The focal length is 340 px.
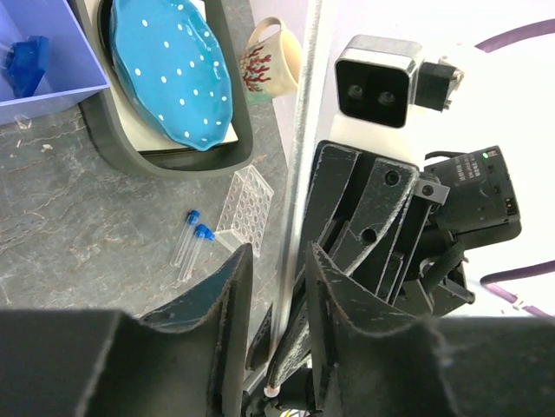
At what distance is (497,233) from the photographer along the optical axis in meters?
0.245

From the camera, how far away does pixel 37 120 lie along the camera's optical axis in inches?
12.18

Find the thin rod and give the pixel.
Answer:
(303, 130)

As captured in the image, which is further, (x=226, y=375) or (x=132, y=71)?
(x=132, y=71)

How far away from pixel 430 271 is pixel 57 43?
36.9 centimetres

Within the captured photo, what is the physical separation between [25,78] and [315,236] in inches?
10.57

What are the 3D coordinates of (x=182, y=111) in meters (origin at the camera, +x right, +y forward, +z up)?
(-0.121, 0.410, 0.118)

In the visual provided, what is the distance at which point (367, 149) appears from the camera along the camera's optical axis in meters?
0.193

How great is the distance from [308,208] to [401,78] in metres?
0.081

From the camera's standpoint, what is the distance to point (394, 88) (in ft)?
0.575

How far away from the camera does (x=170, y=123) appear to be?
1.266 ft

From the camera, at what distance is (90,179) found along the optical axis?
0.344m

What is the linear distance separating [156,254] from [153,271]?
0.021m

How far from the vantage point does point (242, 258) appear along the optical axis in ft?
0.397

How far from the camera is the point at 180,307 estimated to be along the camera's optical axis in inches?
3.18

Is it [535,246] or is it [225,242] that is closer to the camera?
[225,242]

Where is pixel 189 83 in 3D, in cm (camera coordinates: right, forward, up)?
(-11.8, 42.9, 15.9)

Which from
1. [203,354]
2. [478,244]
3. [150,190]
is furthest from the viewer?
[150,190]
